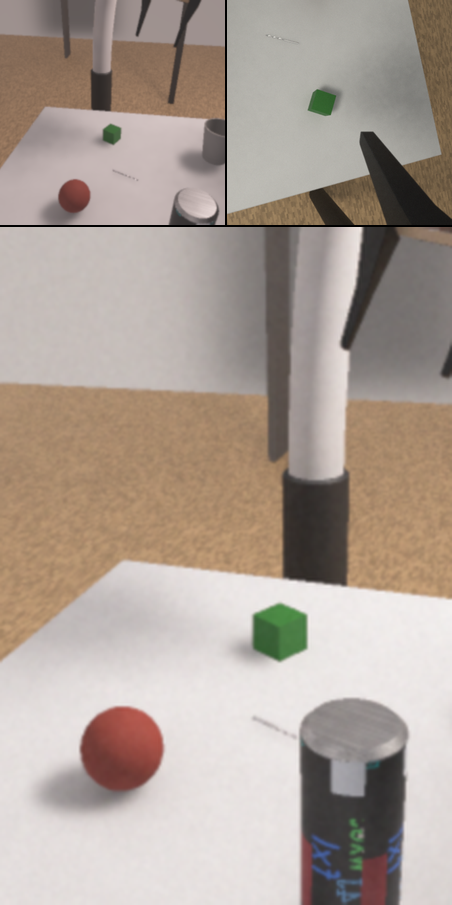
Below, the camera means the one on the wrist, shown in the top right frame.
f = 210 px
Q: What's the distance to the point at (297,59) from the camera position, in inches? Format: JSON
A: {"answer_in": 14}
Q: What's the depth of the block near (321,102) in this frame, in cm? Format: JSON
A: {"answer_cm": 34}
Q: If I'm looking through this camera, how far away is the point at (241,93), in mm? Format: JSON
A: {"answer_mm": 329}
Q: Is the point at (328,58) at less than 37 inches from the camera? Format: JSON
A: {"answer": true}
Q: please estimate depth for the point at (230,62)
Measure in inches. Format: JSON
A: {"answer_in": 13}
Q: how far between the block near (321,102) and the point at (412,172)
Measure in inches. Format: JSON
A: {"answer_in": 47}
